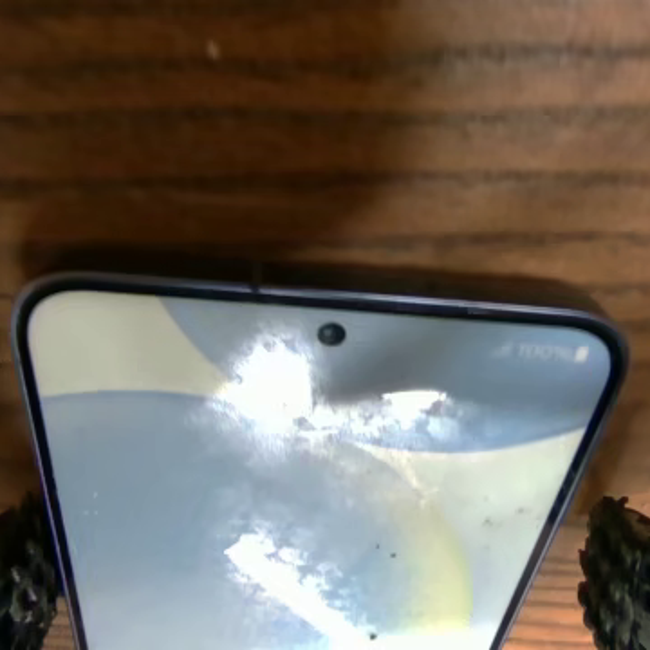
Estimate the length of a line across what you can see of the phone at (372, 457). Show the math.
Actual span ≈ 7.9 cm
Edge pixels: (38, 457), (587, 457)
Span in pixels = 587 - 38 = 549 px
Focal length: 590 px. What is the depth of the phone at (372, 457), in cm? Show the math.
Depth = focal length × actual span / span in pixels = 590 × 7.9 / 549 = 8.5 cm
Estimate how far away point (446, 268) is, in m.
0.076
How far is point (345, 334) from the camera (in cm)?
7.4
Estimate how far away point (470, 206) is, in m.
0.072
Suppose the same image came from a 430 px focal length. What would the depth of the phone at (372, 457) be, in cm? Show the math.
Depth = focal length × actual span / span in pixels = 430 × 7.9 / 549 = 6.2 cm
